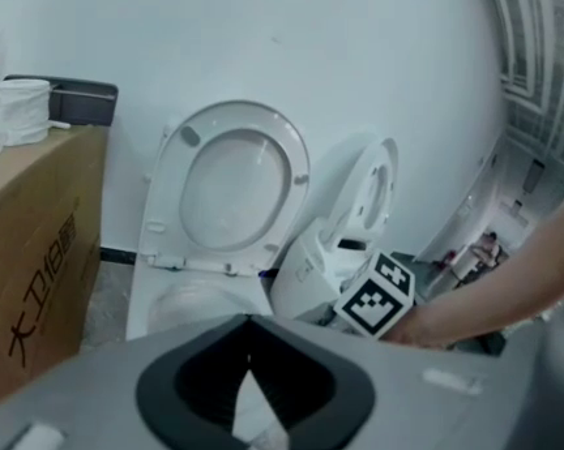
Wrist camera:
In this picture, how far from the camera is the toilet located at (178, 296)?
about 47.3 cm
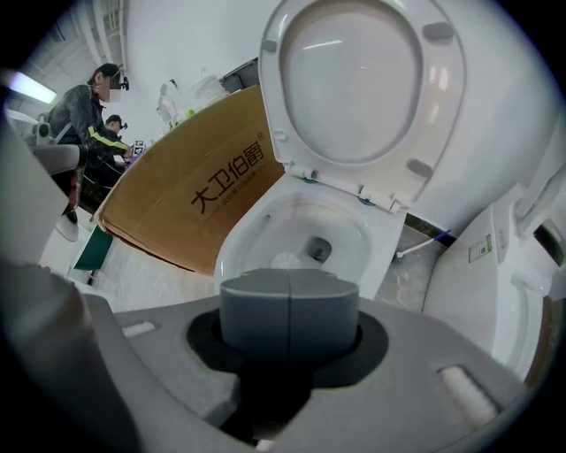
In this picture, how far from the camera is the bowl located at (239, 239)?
about 34.0 cm
